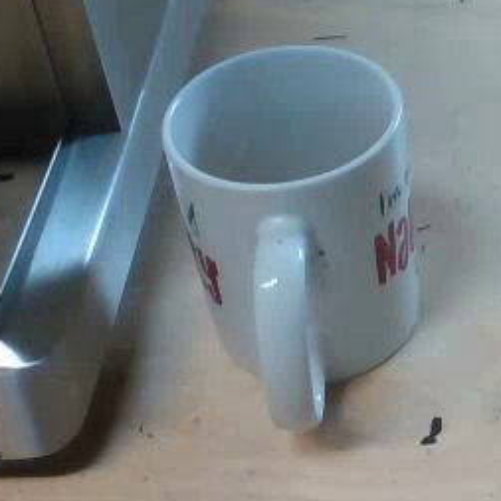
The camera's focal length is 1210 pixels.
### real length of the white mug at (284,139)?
Roughly 121 mm at its longest.

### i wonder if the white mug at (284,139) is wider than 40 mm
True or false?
True.

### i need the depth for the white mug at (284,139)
I'd say 453 mm.

